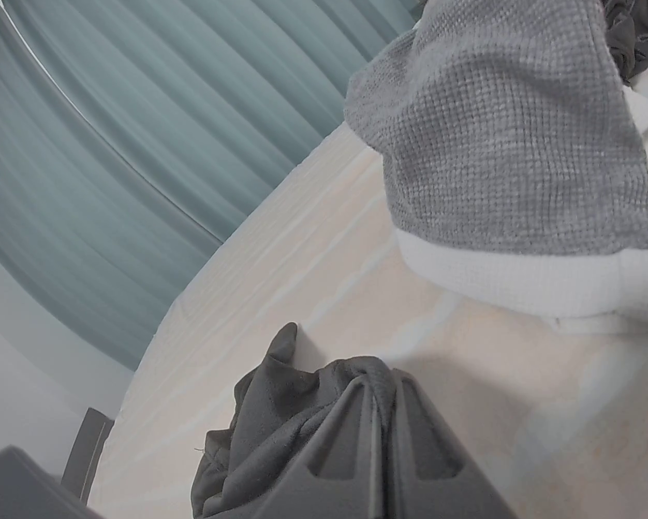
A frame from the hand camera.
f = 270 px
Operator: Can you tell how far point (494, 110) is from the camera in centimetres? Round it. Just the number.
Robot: 8
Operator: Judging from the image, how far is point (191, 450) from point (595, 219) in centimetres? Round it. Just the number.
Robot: 36
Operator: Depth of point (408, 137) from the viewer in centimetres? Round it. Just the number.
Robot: 11
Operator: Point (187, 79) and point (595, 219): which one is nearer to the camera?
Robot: point (595, 219)
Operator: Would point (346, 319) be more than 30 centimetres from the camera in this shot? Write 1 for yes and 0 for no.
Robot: 0
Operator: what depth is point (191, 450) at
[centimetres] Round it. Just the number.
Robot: 24
